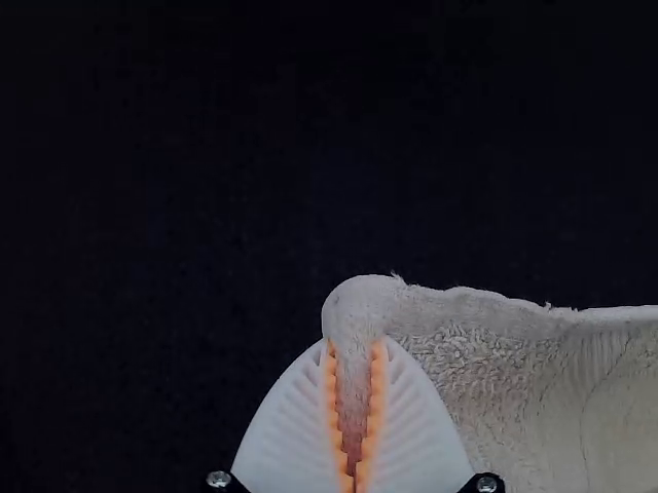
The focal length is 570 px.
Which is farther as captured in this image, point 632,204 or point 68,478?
point 632,204

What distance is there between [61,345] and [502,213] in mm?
214

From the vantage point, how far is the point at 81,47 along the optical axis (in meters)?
0.283

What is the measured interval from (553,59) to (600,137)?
6.3 cm

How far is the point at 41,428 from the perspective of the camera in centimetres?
19.5

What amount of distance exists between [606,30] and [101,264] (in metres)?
0.361

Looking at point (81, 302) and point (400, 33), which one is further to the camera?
point (400, 33)

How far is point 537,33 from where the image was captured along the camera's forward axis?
1.081 feet

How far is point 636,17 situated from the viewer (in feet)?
1.195

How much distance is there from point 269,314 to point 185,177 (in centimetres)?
7.9

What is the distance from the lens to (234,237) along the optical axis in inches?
9.58

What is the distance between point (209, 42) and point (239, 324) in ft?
0.546

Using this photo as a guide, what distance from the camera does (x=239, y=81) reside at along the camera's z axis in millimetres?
281

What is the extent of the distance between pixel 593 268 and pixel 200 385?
19.1 cm

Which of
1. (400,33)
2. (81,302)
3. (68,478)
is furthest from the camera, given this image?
(400,33)

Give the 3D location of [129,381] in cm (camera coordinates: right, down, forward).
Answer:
(-9.5, 5.1, 21.1)

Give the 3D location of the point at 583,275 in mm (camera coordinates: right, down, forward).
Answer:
(109, 9, 257)

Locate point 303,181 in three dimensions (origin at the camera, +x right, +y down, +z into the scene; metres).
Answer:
(-0.025, -0.035, 0.259)

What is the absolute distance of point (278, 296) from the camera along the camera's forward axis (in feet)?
0.770

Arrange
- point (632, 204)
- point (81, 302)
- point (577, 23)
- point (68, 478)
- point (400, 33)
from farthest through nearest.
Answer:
point (577, 23), point (400, 33), point (632, 204), point (81, 302), point (68, 478)

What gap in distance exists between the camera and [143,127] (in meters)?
0.262

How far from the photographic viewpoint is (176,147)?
259mm

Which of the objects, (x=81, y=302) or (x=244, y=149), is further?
(x=244, y=149)
